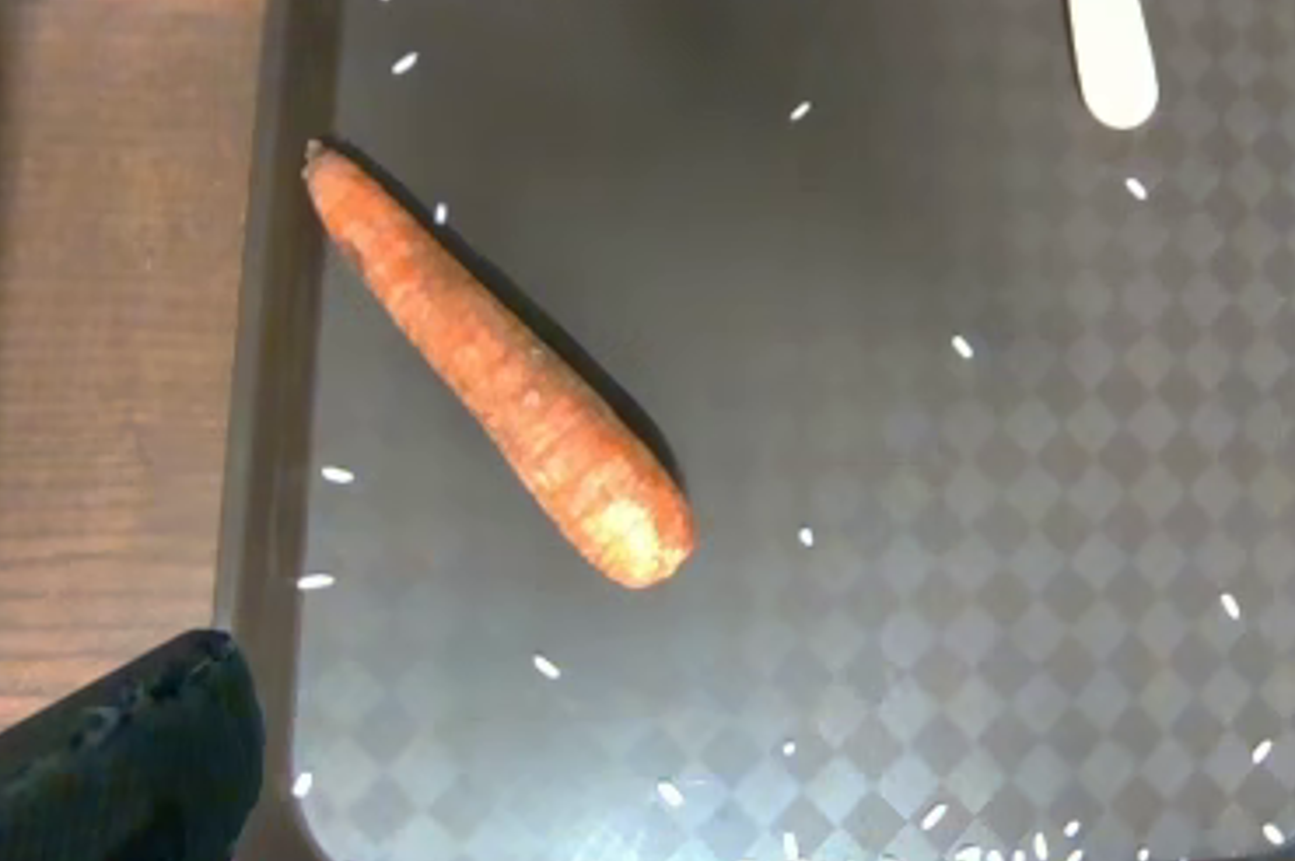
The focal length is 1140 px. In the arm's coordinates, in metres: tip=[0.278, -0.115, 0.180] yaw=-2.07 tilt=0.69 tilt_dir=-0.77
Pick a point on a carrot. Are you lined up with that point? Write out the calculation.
Carrot: pixel (596, 477)
Going straight down, the gripper lands at: (614, 579)
Gap right in the image ≈ -0.005 m
Gap up in the image ≈ 0.022 m
Image right, in the arm's axes = (cos(yaw), sin(yaw)) = (cos(-2.07), sin(-2.07)) = (-0.479, -0.878)
Image up, in the arm's axes = (-sin(yaw), cos(yaw)) = (0.878, -0.479)
Move = gap right · image right + gap up · image up = -0.005 · (-0.479, -0.878) + 0.022 · (0.878, -0.479) = (0.022, -0.006) m
Target = tip + move = (0.278, -0.115) + (0.022, -0.006) = (0.300, -0.121) m
Distance to move = √(0.022² + (-0.006)²) = 0.023 m
Lined up (within 0.02 m)? 0.023 ≥ 0.02, so no
